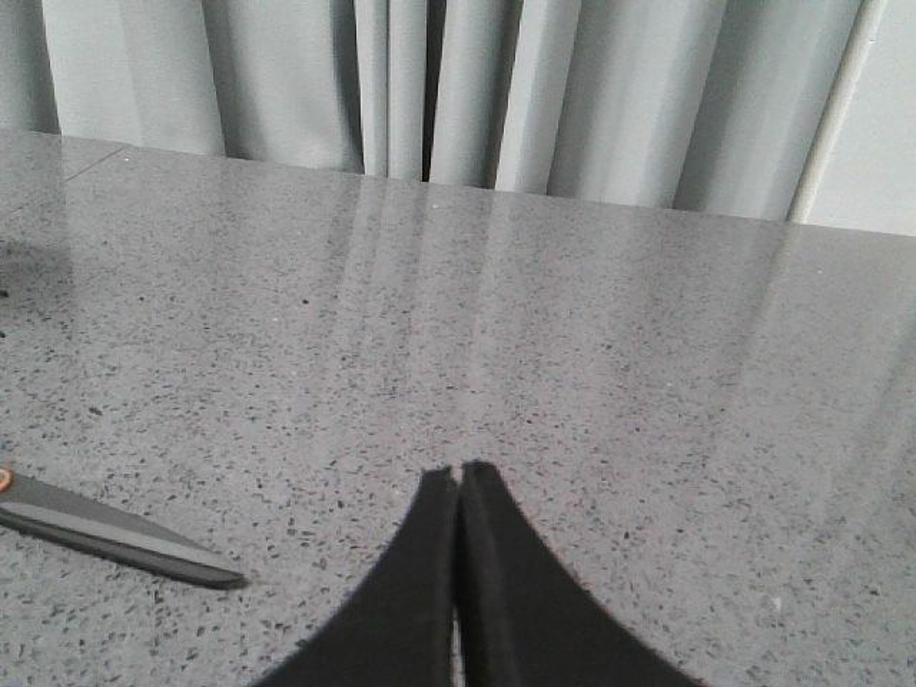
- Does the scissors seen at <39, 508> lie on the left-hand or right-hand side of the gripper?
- The scissors seen at <39, 508>? left.
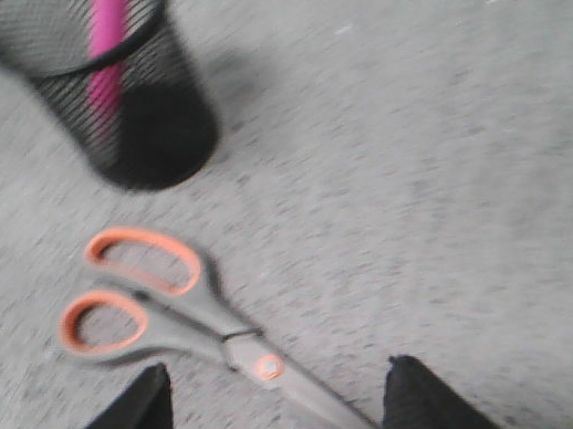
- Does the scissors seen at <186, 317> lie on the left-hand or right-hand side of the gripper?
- The scissors seen at <186, 317>? left.
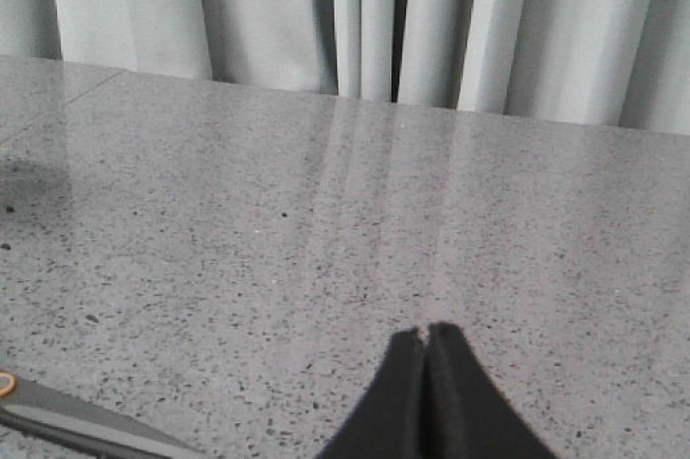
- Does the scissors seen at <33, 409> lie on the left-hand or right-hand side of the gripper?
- The scissors seen at <33, 409>? left.
